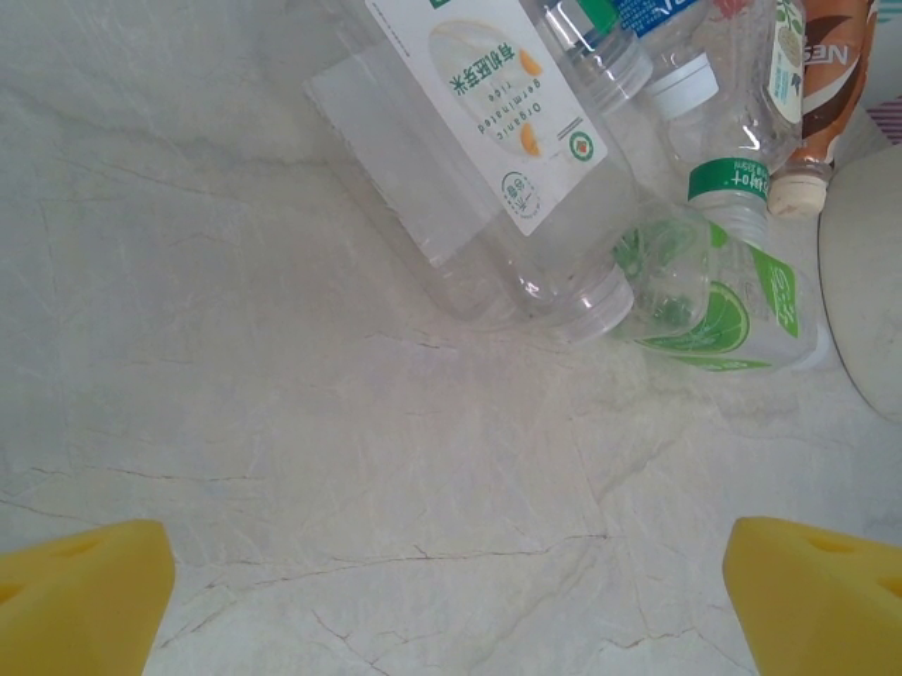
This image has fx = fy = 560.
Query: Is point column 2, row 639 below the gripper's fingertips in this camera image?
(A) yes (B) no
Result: A
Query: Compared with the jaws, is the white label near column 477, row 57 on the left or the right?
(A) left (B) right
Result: B
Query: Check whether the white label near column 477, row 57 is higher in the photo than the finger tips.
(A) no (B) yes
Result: B
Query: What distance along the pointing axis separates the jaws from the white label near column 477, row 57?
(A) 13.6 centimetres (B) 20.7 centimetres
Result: A
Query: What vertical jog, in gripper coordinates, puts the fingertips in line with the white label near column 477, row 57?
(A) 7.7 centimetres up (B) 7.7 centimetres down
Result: A
